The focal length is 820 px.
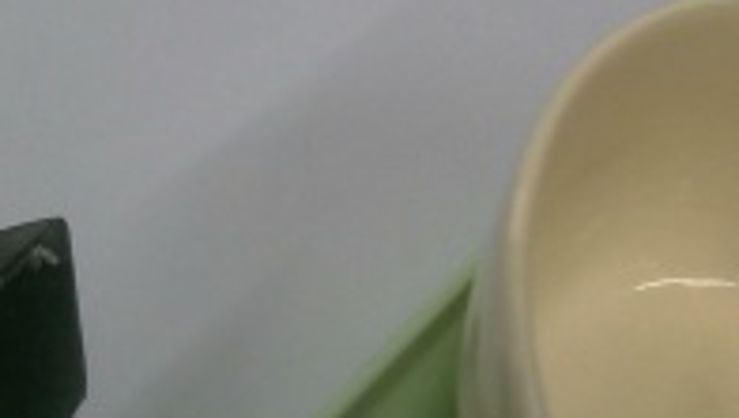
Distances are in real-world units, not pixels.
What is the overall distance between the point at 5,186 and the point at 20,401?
0.255ft

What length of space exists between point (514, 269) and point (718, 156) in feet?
0.239

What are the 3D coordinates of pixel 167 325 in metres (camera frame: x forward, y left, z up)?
(0.140, 0.035, -0.020)

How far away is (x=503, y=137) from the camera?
0.586ft

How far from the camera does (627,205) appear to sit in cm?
14.9

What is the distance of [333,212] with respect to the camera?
15.9 cm

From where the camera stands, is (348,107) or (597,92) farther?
(348,107)

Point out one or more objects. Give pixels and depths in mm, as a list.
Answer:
- bowl (729, 314): 164 mm

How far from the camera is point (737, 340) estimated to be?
162mm

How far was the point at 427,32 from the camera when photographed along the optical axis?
0.188m

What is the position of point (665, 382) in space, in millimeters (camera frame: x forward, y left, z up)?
(155, -56, -33)

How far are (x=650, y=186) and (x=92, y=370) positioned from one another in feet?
0.333

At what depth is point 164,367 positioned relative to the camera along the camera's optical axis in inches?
5.38

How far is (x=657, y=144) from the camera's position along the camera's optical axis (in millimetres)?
140

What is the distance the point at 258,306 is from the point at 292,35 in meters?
0.064

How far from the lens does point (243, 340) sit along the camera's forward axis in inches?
5.61

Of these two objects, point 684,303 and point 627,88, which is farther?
point 684,303

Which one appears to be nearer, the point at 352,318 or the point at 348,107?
the point at 352,318
